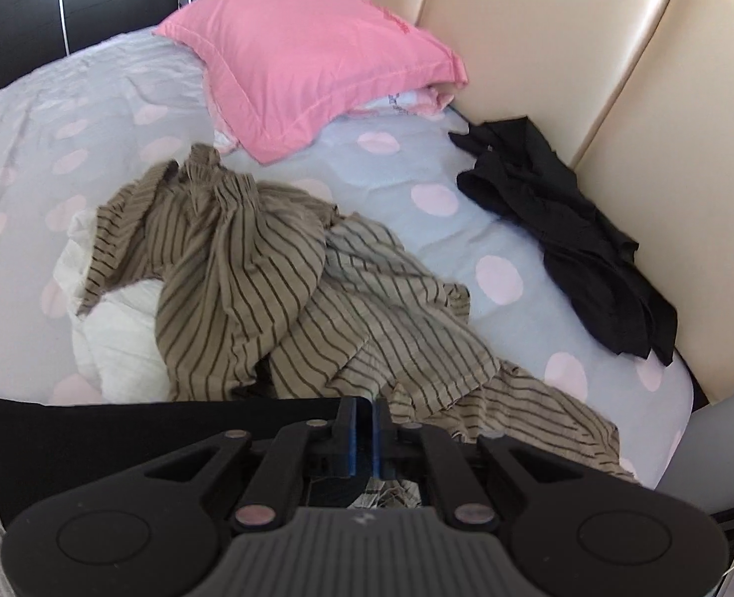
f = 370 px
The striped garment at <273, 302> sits 26.9 cm from the camera.
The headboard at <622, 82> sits 39.5 cm from the camera.
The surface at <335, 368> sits 25.5 cm from the camera.
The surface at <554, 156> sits 50.8 cm from the camera.
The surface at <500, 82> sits 58.4 cm from the camera.
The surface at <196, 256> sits 28.6 cm from the camera.
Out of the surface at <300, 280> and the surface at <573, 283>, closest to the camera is the surface at <300, 280>.
